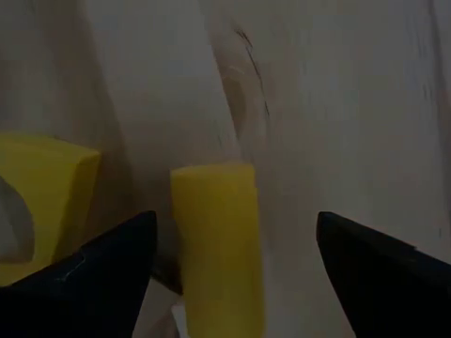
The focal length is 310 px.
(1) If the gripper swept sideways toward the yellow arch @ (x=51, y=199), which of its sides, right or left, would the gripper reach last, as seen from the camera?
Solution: left
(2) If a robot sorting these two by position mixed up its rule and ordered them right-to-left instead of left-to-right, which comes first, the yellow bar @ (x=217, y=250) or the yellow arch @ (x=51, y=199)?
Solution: the yellow bar
